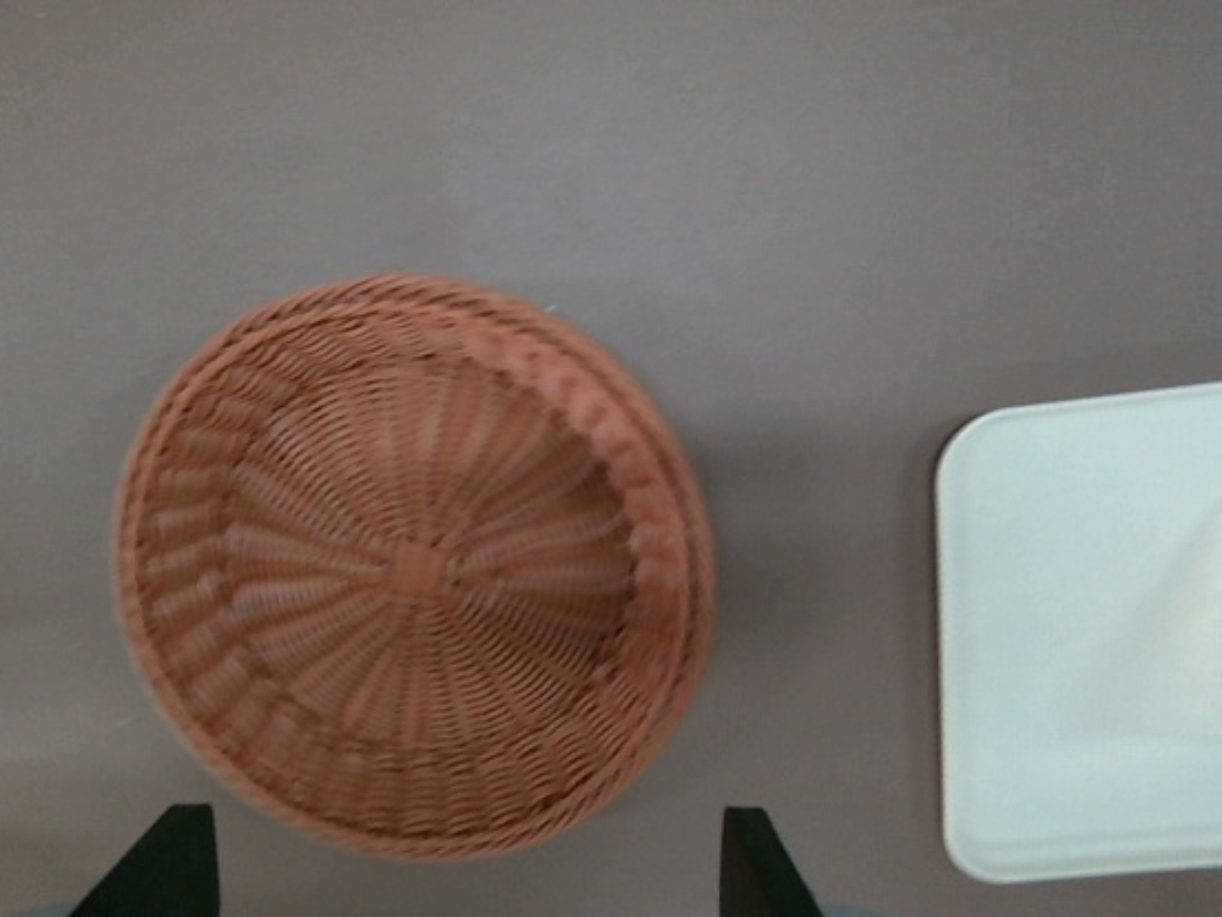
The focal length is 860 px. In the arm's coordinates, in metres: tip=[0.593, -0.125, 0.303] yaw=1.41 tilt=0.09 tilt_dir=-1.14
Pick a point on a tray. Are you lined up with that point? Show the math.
Tray: pixel (1088, 643)
Where the gripper would land: (554, 525)
Gap right in the picture ≈ 0.282 m
Gap up in the picture ≈ -0.065 m
Picture right, in the arm's axes = (cos(yaw), sin(yaw)) = (cos(1.41), sin(1.41)) = (0.160, 0.987)
Picture up, in the arm's axes = (-sin(yaw), cos(yaw)) = (-0.987, 0.160)
Move = gap right * picture right + gap up * picture up = 0.282 * (0.160, 0.987) + (-0.065) * (-0.987, 0.160) = (0.109, 0.268) m
New position = tip + move = (0.593, -0.125) + (0.109, 0.268) = (0.702, 0.143) m
Length of the move = sqrt(0.109^2 + 0.268^2) = 0.289 m
Lined up (within 0.02 m)? 0.289 >= 0.02, so no
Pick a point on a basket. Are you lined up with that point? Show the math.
Basket: pixel (412, 565)
Where the gripper would land: (554, 525)
Gap right in the picture ≈ -0.075 m
Gap up in the picture ≈ -0.022 m
Picture right, in the arm's axes = (cos(yaw), sin(yaw)) = (cos(1.41), sin(1.41)) = (0.160, 0.987)
Picture up, in the arm's axes = (-sin(yaw), cos(yaw)) = (-0.987, 0.160)
Move = gap right * picture right + gap up * picture up = -0.075 * (0.160, 0.987) + (-0.022) * (-0.987, 0.160) = (0.010, -0.078) m
New position = tip + move = (0.593, -0.125) + (0.010, -0.078) = (0.603, -0.203) m
Length of the move = sqrt(0.010^2 + (-0.078)^2) = 0.079 m
Lined up (within 0.02 m)? 0.079 >= 0.02, so no
